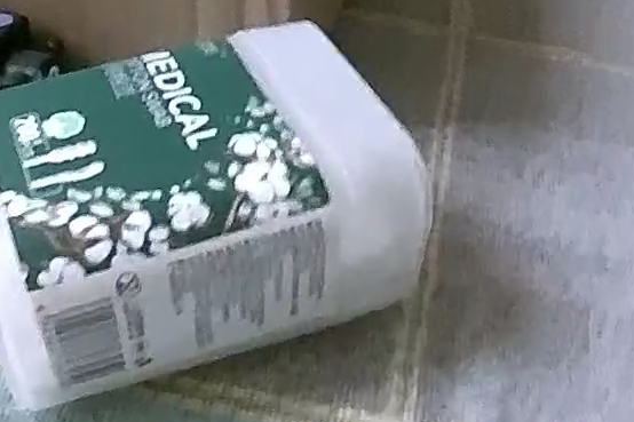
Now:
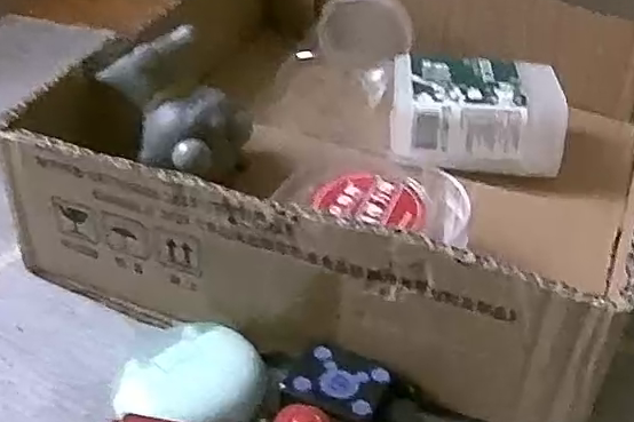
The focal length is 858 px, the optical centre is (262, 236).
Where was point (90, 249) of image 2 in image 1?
out of view
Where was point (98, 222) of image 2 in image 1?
out of view
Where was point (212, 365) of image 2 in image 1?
out of view
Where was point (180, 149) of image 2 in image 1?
out of view
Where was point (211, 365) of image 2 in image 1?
out of view
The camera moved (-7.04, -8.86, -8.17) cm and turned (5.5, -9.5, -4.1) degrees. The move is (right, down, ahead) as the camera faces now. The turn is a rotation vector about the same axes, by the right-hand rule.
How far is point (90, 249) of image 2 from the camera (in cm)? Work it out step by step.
Same point in image 1: out of view, so can't triangulate
Depth ≈ 34.6 cm
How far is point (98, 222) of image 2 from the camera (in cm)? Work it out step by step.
Same point in image 1: out of view, so can't triangulate
Depth ≈ 33.4 cm
